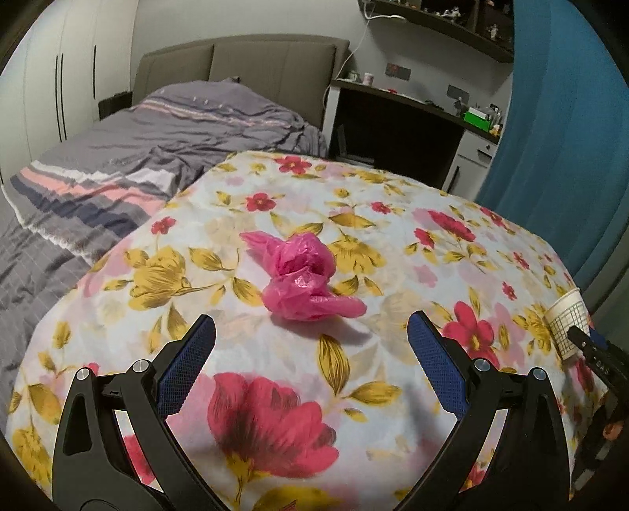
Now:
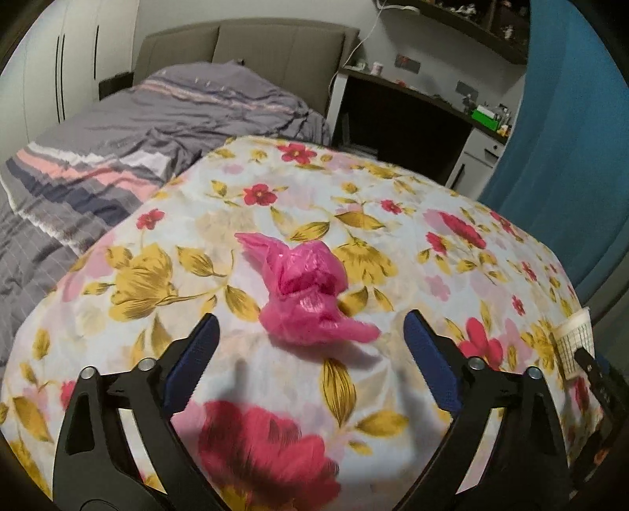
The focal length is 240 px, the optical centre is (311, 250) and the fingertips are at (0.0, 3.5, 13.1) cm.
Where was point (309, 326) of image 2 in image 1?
[303, 302]
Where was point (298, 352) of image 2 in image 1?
[297, 330]
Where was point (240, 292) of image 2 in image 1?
[245, 282]
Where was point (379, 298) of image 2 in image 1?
[369, 285]
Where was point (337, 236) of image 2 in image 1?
[330, 234]
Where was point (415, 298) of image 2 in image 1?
[403, 285]
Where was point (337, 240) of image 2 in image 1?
[330, 238]
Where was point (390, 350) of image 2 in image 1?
[379, 329]
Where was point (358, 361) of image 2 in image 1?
[350, 337]
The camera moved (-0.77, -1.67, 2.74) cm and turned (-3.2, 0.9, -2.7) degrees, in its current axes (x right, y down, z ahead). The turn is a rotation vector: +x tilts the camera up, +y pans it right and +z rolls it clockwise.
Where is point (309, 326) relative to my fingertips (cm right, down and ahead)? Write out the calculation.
In image 1: (303, 302)
Lens distortion: small
With the camera's turn undone = (303, 302) rotated by (3.2, -0.9, 2.7) degrees = (297, 288)
Disparity in y = 288 - 326 = -38 px
Pixels from centre = 288 - 250 = 38 px
Depth = (focal length * move down - pixels from centre * move ahead) / disparity = (240 * (-1.67) - 38 * 2.74) / (-38) = (-400.8 - 104.12) / (-38) = -504.92 / (-38) = 13.3 cm
Right of the camera ~ -0.1 cm
Down from the camera ~ 4.4 cm
Offset = (right, down, depth) - fingertips = (-0.1, 4.4, 13.3) - (0.0, 3.5, 13.1) = (-0.1, 0.9, 0.2) cm
Is that point where the fingertips would close? yes
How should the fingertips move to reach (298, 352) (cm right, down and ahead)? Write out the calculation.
In image 1: (297, 330)
Lens distortion: too large to triangulate
Depth ~ 14.3 cm
Right of the camera ~ -0.8 cm
Down from the camera ~ 6.5 cm
Offset = (right, down, depth) - fingertips = (-0.8, 6.5, 14.3) - (0.0, 3.5, 13.1) = (-0.8, 3.0, 1.2) cm
Is that point where the fingertips would close? no
